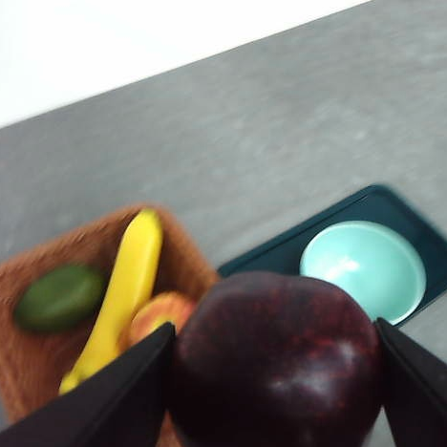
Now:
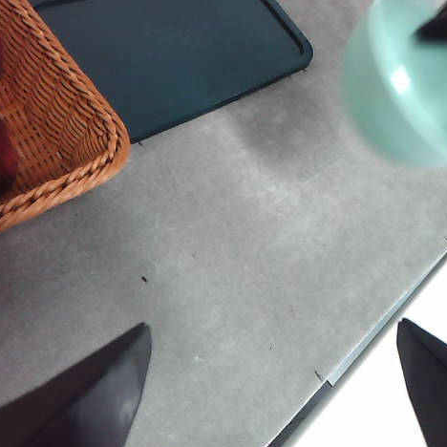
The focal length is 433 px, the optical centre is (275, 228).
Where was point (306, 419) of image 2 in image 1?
out of view
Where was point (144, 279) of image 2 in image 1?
out of view
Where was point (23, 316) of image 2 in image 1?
out of view
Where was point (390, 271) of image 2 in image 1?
out of view
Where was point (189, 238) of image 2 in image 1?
out of view
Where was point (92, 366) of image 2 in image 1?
on the gripper
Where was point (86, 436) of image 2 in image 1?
on the gripper
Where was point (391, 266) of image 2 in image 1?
out of view
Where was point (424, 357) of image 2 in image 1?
on the gripper
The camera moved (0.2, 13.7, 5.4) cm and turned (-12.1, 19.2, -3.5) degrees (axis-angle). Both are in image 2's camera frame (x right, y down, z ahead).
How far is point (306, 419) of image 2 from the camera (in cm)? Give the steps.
Match in image 1: out of view, so can't triangulate
Depth ≈ 34.2 cm
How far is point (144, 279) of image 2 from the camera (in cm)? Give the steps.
Match in image 1: out of view, so can't triangulate
Depth ≈ 33.7 cm
